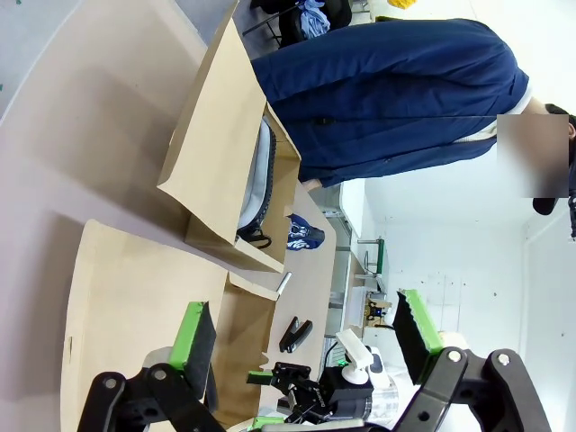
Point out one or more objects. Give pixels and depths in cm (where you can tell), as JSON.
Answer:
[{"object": "navy pouch", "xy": [305, 236], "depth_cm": 80.3}, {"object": "grey pouch", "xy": [259, 178]}]

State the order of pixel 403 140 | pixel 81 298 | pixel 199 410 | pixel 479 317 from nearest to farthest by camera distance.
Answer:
1. pixel 199 410
2. pixel 81 298
3. pixel 403 140
4. pixel 479 317

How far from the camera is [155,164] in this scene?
1.289 feet

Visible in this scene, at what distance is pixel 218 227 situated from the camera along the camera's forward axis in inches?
14.61

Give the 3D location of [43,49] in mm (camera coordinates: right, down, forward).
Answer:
(-239, -167, 221)

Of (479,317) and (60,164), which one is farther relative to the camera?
(479,317)

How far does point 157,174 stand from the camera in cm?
39.7

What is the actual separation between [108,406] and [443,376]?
0.325 feet

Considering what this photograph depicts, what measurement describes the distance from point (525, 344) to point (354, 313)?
6.179 ft

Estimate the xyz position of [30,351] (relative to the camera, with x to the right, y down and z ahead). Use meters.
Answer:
(-0.246, 0.124, 0.223)

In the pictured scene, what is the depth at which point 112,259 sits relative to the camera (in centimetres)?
26.4

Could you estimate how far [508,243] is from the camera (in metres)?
2.863

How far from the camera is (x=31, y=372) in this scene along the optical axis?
22.0 cm

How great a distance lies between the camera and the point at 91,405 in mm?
72

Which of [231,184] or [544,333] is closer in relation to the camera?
[231,184]

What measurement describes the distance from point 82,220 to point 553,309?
3.268 metres

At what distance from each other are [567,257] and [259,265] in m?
2.966

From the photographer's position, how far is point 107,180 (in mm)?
324
